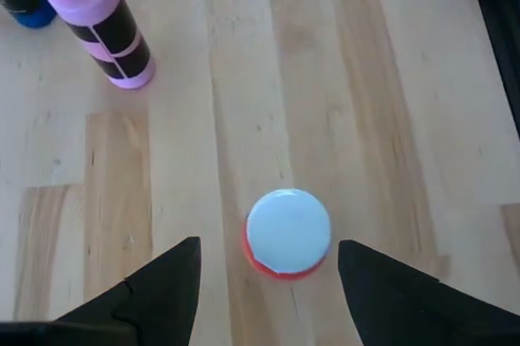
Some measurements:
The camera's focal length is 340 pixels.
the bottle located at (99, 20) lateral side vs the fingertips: Left.
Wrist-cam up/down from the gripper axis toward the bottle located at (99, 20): Up.
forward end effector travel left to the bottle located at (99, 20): 9.5 centimetres.
